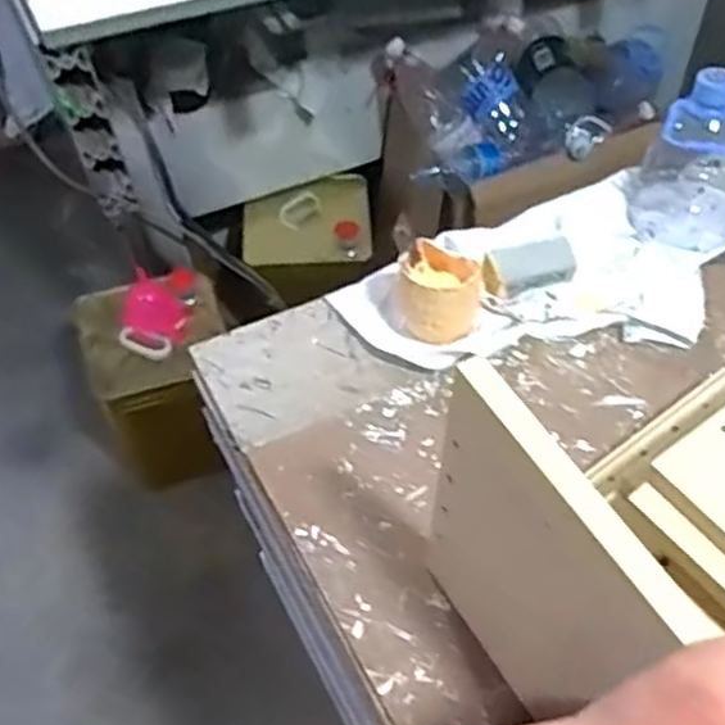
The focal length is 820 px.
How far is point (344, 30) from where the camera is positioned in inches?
60.31

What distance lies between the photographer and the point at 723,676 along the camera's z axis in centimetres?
26.5

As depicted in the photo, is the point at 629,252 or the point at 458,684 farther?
the point at 629,252

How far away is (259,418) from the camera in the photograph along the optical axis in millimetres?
618

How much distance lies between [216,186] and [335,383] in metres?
1.058

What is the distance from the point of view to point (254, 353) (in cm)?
66.2

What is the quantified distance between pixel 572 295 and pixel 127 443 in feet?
3.814

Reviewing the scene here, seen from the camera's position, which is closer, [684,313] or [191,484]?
[684,313]

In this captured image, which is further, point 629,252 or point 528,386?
point 629,252

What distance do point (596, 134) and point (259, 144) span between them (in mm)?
601

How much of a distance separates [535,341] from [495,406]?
28.6 cm

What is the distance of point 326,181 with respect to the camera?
171.1 centimetres

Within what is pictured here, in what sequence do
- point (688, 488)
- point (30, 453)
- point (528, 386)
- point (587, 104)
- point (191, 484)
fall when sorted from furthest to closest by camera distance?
1. point (30, 453)
2. point (191, 484)
3. point (587, 104)
4. point (528, 386)
5. point (688, 488)

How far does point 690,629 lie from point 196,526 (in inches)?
57.67

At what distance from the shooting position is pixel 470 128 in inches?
60.11

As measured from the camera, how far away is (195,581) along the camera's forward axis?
5.447ft

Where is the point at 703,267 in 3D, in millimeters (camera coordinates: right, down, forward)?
(292, -79, 691)

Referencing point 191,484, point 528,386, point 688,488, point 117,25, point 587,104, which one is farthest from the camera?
point 191,484

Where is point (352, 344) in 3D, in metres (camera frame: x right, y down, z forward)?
(-0.006, -0.011, 0.666)

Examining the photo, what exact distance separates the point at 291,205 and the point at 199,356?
104.3 centimetres

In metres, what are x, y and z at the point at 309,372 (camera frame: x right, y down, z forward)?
(-0.039, 0.011, 0.644)

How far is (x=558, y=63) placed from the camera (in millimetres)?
1543

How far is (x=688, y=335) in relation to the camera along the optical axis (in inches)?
25.03
